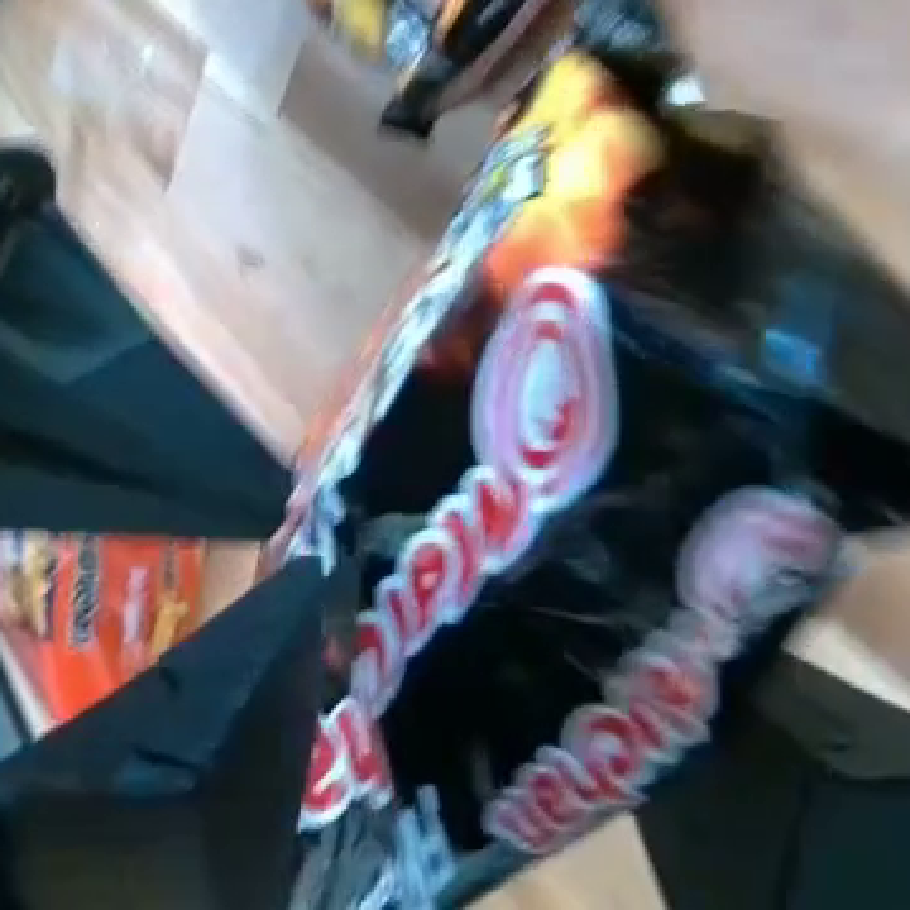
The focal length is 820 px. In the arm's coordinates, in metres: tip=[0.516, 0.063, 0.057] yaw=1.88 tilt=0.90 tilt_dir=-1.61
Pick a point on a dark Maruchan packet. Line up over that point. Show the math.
Dark Maruchan packet: pixel (618, 441)
Spot straight below the gripper: (453, 598)
Error right in the image ≈ 0.038 m
Error up in the image ≈ 0.025 m
Image right, in the arm's axes = (cos(yaw), sin(yaw)) = (cos(1.88), sin(1.88)) = (-0.304, 0.953)
Image up, in the arm's axes = (-sin(yaw), cos(yaw)) = (-0.953, -0.304)
Move = error right × image right + error up × image up = 0.038 × (-0.304, 0.953) + 0.025 × (-0.953, -0.304) = (-0.035, 0.029) m
Goal = tip + move = (0.516, 0.063) + (-0.035, 0.029) = (0.481, 0.092) m
Distance to move = √((-0.035)² + 0.029²) = 0.045 m
Lined up to begin with (within 0.02 m)? 0.045 ≥ 0.02, so no
